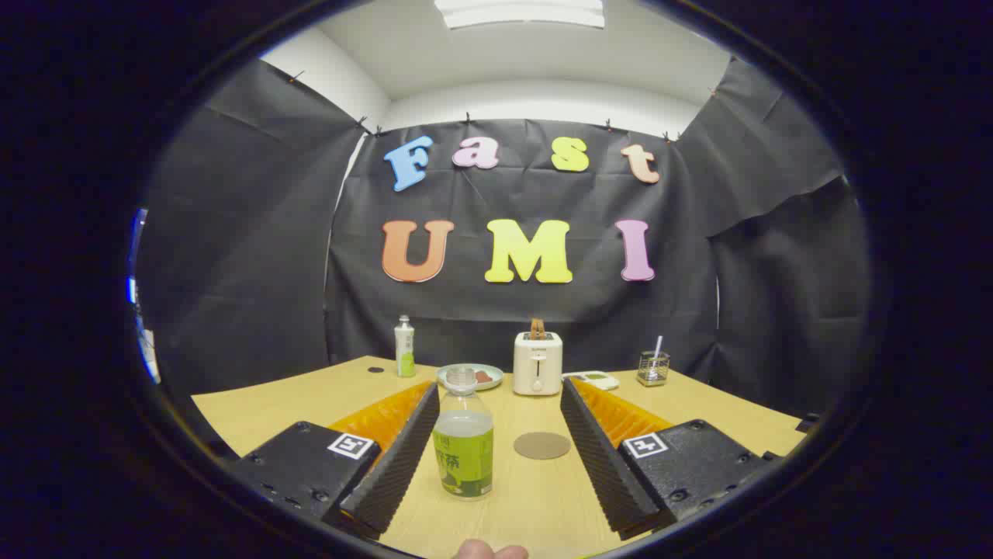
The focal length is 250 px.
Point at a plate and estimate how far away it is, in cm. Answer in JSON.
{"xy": [497, 380], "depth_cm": 67.0}
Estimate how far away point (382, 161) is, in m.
1.056
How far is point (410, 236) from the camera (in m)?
1.010
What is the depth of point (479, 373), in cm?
74.8
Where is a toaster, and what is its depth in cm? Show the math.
Pixel: (538, 362)
Endpoints: (513, 361), (562, 361)
Apparent size = 562 - 513 = 49 px
True size ~ 12.2 cm
Depth = focal length * true size / apparent size = 250 * 12.2 / 49 = 62.2 cm
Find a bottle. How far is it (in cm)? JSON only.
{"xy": [463, 439], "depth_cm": 18.3}
